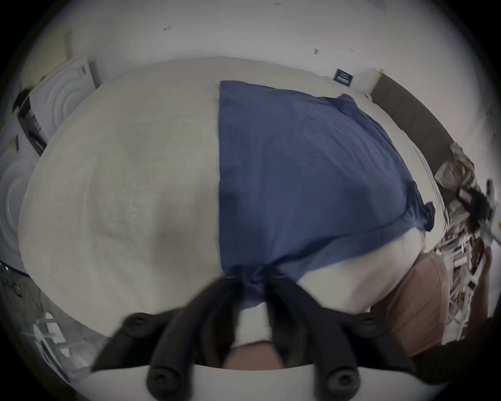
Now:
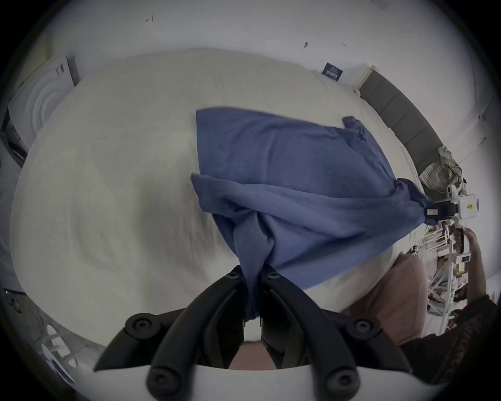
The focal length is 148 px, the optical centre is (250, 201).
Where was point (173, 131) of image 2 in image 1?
[200, 121]
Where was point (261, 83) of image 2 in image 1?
[279, 88]
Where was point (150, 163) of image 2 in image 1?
[177, 146]
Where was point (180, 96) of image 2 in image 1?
[205, 95]
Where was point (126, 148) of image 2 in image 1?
[153, 134]
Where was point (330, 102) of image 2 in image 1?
hidden
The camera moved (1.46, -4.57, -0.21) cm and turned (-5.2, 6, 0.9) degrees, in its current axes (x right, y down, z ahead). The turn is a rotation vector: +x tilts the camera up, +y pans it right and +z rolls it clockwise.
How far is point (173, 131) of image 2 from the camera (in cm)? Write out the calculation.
In image 1: (200, 121)
Lens distortion: too large to triangulate
Estimated depth ~ 21.9 cm
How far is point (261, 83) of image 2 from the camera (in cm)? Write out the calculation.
In image 1: (279, 88)
Lens distortion: too large to triangulate
Estimated depth ~ 36.2 cm
